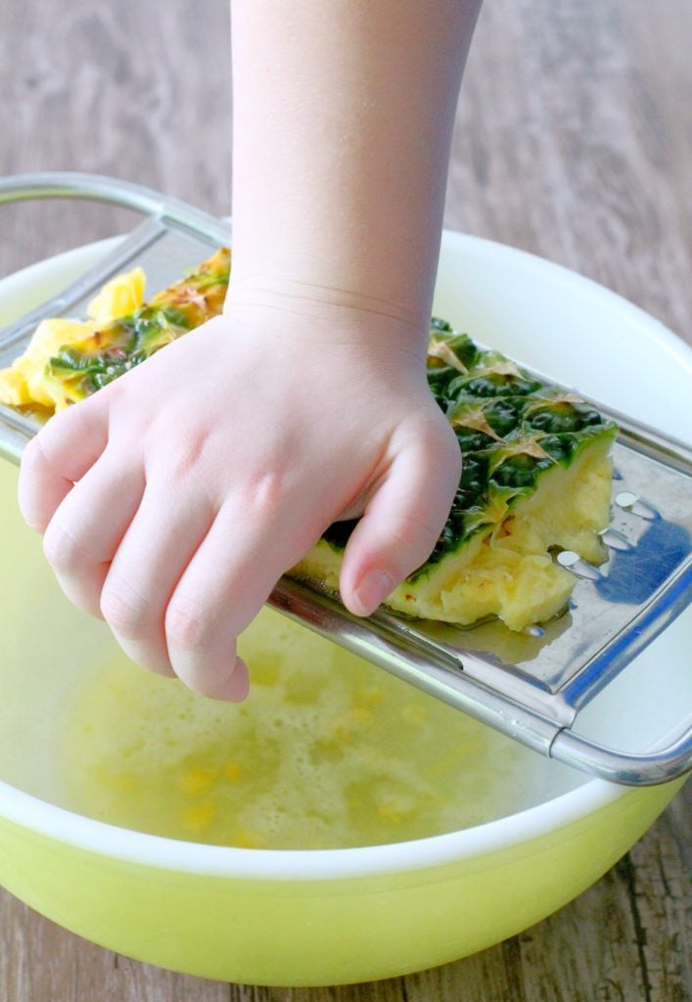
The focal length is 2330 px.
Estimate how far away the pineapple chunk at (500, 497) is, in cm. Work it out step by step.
Edge pixels: (550, 386), (418, 620)
True size ≈ 6.5 cm
Size in the image = √((550 - 418)² + (620 - 386)²) = 269 px
Depth = focal length × true size / size in the image = 2330 × 6.5 / 269 = 56.3 cm
